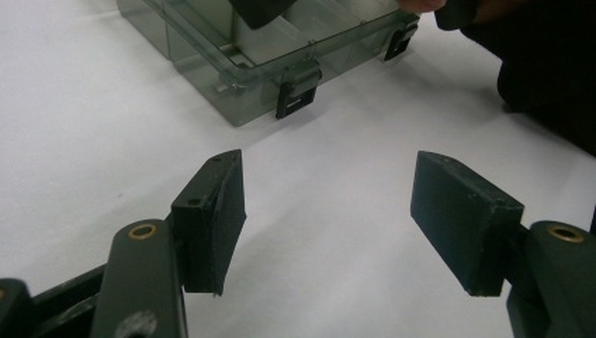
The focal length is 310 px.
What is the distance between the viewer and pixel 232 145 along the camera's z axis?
163 millimetres

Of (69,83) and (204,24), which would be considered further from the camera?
(204,24)

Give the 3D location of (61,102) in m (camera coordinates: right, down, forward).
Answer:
(-0.120, -0.034, 0.153)

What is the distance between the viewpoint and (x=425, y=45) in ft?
0.914

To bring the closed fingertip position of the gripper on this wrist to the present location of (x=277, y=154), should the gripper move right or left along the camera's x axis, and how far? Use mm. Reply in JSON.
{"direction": "left", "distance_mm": 21}

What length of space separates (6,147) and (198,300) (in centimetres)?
11.0

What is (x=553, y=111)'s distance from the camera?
9.76 inches

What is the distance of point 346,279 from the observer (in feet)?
0.447

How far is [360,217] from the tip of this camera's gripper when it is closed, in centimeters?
5.5

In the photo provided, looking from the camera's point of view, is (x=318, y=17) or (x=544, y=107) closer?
(x=318, y=17)

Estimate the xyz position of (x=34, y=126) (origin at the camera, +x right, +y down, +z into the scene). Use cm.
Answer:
(-12.4, -2.0, 14.2)

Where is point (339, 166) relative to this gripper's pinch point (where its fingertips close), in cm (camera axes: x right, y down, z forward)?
(1.4, -0.3, 6.1)

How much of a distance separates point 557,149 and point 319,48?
210 mm

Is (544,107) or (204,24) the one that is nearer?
(204,24)

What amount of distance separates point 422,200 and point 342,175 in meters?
0.091

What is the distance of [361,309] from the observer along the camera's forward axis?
0.428ft

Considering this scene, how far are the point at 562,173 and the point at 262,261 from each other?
0.230 m

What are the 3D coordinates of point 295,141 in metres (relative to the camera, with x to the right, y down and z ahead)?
(-0.001, -0.016, 0.175)

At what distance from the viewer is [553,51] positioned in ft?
0.675

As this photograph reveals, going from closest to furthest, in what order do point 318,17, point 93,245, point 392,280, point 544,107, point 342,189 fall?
point 93,245, point 392,280, point 342,189, point 318,17, point 544,107

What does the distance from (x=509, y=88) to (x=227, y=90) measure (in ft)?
0.724

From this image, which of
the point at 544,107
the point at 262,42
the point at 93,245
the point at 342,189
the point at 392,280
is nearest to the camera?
the point at 93,245

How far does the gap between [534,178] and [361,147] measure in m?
0.130

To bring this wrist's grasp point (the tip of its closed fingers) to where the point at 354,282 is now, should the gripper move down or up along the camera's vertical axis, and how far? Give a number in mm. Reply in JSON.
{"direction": "down", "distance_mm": 49}

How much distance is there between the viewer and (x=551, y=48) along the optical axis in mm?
205

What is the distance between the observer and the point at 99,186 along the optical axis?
133 millimetres

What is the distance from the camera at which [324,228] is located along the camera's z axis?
0.148m
